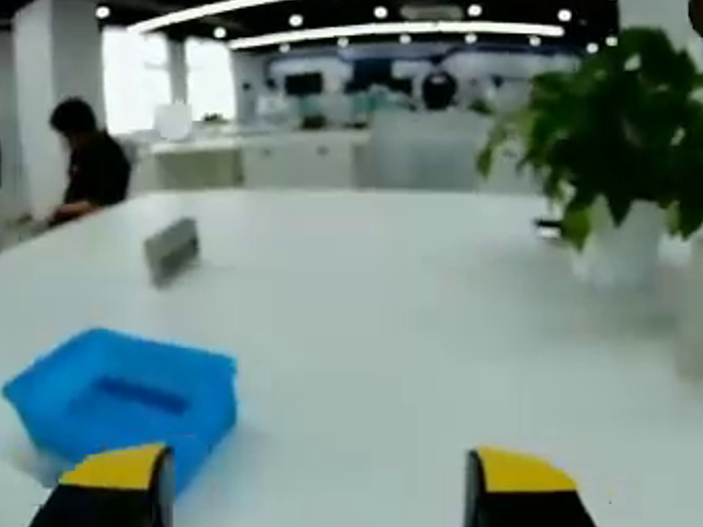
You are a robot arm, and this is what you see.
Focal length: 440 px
What's the distance from my viewpoint to pixel (311, 469) in meters? A rough figure will do. Format: JSON
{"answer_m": 0.3}
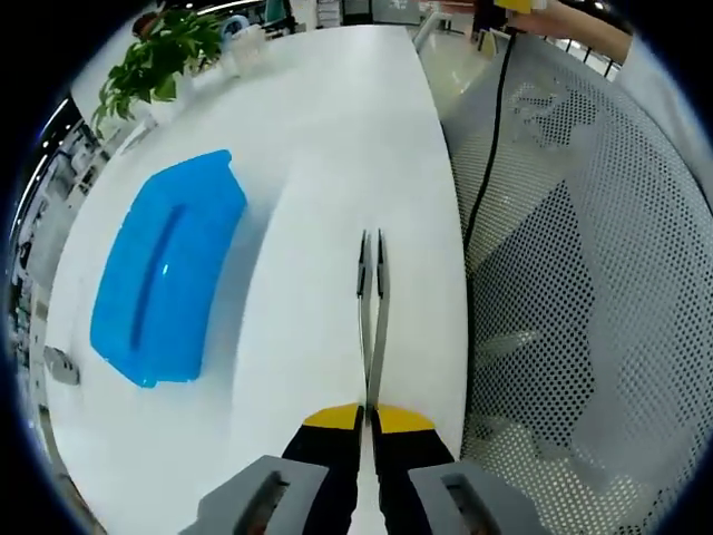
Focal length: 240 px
What's the distance from my viewpoint to pixel (308, 185) in meters? A rough figure will do. Format: JSON
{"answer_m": 0.2}
